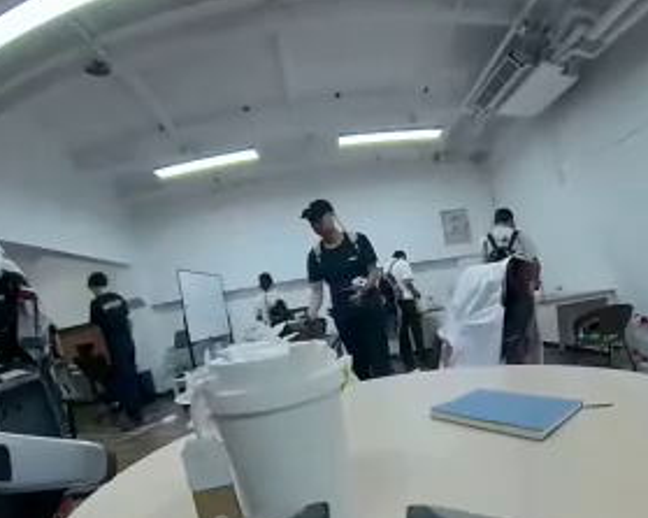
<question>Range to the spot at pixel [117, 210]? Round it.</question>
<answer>17 feet.</answer>
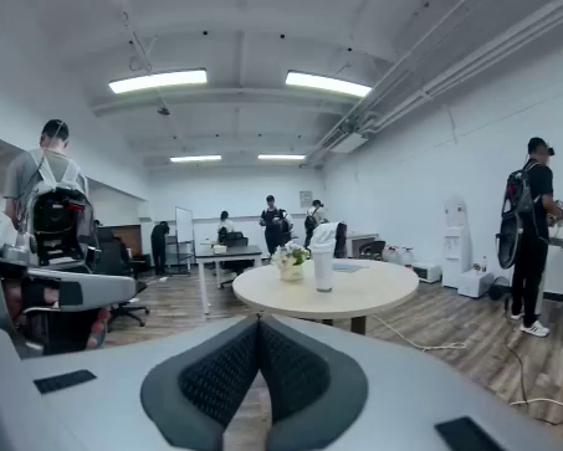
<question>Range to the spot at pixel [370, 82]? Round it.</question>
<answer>10 feet.</answer>
